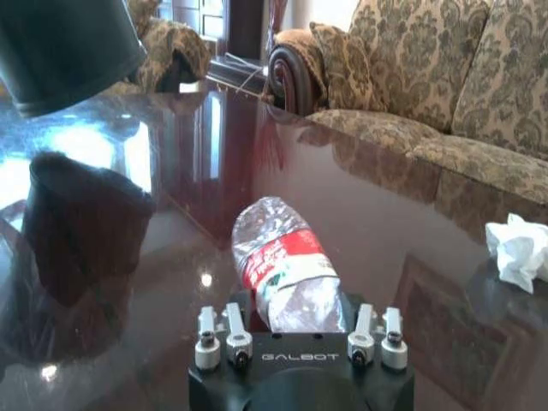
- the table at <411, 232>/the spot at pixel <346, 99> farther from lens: The spot at pixel <346, 99>.
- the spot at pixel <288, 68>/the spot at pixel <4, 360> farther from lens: The spot at pixel <288, 68>.
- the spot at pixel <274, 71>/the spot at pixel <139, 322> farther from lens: The spot at pixel <274, 71>.
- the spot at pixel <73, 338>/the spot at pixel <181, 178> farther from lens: The spot at pixel <181, 178>.
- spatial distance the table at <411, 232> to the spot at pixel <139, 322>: 14.3 inches.
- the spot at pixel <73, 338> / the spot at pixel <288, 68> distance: 57.0 inches.
